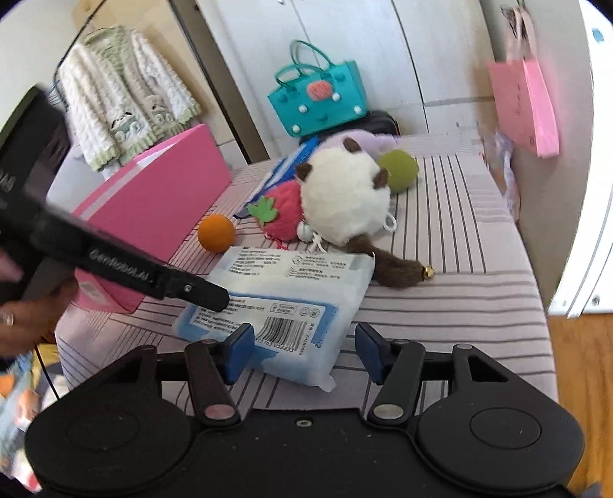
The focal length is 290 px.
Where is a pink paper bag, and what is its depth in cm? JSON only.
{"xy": [526, 118], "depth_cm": 50.9}
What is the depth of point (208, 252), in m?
0.31
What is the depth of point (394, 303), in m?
0.18
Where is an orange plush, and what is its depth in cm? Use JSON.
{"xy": [215, 230], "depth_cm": 27.7}
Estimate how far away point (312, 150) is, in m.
0.34
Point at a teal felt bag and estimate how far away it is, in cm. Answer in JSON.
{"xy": [320, 99], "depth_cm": 82.7}
